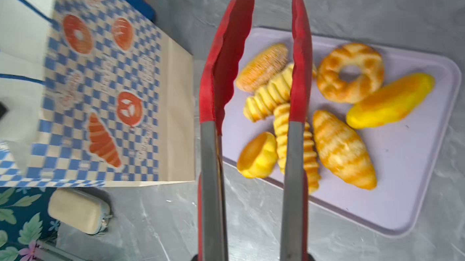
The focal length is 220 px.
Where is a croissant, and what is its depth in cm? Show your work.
Pixel: (343, 152)
Edges: (329, 169), (357, 134)
Size in the image = sqrt((357 - 329)**2 + (169 - 134)**2) = 45 px
True size ~ 6.5 cm
Depth = focal length * true size / size in the image = 220 * 6.5 / 45 = 31.8 cm
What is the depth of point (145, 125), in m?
0.368
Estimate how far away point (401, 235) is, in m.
0.317
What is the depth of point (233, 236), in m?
0.420
